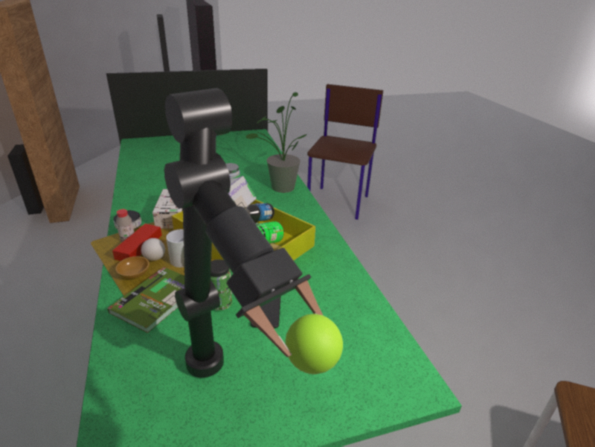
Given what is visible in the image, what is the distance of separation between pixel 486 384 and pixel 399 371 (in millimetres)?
1195

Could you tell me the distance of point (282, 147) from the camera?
160.6 centimetres

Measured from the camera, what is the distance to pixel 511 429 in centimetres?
169.8

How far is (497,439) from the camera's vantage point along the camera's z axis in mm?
1658

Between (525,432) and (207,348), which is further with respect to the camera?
(525,432)

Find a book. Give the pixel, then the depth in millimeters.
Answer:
[149,300], 1078 millimeters

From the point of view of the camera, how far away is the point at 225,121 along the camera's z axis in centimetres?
56.4

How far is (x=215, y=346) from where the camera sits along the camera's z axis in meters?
0.936

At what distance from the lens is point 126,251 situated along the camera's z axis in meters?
1.227

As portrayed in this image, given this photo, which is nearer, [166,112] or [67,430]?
[166,112]

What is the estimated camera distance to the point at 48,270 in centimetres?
247.3

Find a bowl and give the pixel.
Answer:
(132,267)

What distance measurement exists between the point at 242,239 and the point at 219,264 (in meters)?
0.549

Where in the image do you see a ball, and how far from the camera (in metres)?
(152,249), 1.210 metres

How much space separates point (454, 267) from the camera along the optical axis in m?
2.617

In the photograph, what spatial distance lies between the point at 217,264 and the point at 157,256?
27.7 cm

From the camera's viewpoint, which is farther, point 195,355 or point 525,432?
point 525,432

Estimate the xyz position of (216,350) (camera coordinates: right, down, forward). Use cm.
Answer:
(-18.1, 28.1, 92.6)

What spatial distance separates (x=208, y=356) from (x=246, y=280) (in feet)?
1.569

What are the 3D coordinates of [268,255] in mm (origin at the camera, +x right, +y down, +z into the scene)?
(-36, 40, 526)

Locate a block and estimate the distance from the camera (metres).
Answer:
(136,242), 1.267 metres
